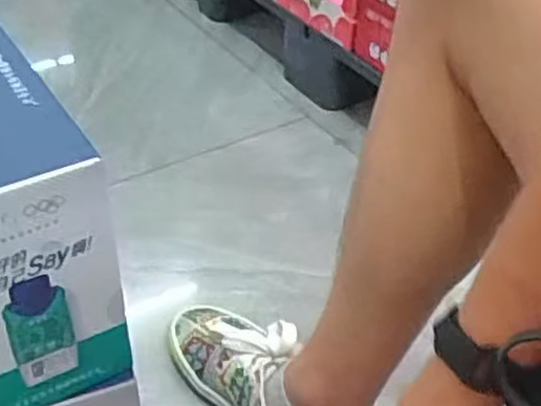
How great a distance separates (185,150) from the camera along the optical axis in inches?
46.40

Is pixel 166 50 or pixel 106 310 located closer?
pixel 106 310

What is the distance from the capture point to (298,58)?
4.096ft

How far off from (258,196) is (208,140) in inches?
5.92

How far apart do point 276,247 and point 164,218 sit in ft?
0.534

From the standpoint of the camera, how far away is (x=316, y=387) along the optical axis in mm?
691

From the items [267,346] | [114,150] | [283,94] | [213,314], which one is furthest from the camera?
[283,94]

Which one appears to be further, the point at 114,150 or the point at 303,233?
the point at 114,150

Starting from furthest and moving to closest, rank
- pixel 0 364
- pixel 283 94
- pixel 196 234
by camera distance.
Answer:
pixel 283 94 → pixel 196 234 → pixel 0 364

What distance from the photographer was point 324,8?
1.170 meters

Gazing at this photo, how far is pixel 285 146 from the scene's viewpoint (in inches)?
46.59

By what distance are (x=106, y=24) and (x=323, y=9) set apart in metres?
0.509

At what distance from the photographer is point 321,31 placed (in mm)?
1207

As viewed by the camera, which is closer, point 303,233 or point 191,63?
point 303,233

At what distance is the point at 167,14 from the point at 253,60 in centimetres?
27.0

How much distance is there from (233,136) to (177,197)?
0.557ft

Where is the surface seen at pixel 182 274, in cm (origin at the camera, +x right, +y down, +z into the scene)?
(-11.2, 9.1, 96.4)

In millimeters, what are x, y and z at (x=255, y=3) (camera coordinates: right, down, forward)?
(-28, -353, 1372)

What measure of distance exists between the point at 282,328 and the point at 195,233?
0.972ft

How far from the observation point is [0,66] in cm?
55.8

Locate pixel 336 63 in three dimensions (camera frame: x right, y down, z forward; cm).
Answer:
(10.2, -21.7, 120.8)

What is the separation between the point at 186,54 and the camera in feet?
4.589

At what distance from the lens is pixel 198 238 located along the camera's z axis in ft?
3.353
